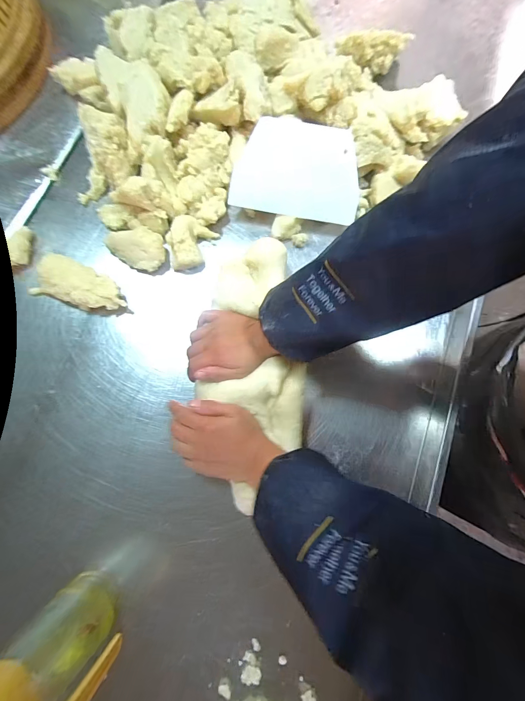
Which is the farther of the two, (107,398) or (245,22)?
(245,22)

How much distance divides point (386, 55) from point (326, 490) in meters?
0.690

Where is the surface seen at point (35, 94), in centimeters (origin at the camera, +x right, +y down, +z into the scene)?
(-41.7, -47.0, 56.9)

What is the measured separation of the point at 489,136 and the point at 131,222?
1.457 ft

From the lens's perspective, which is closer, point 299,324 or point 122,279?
point 299,324

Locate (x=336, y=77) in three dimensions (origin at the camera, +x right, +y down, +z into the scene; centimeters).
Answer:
(11.0, -40.7, 46.1)

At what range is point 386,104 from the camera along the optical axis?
49.9 cm

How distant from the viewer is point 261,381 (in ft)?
1.241

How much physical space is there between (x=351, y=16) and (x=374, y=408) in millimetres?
747

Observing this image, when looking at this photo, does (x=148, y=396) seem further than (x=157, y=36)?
No

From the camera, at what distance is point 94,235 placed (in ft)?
1.639

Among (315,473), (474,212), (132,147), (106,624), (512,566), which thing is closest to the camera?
(474,212)

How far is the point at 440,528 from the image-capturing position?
23.8 centimetres

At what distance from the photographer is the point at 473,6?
0.596 metres

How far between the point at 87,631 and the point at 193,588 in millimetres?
115

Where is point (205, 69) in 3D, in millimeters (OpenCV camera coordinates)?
(-86, -422, 464)

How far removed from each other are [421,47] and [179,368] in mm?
740

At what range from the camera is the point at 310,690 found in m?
0.368

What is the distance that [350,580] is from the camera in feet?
0.726

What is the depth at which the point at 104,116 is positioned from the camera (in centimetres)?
47.1

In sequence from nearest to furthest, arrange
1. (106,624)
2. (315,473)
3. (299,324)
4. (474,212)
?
(474,212) < (315,473) < (299,324) < (106,624)

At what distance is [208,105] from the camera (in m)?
0.471

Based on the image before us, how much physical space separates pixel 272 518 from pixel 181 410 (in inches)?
6.34
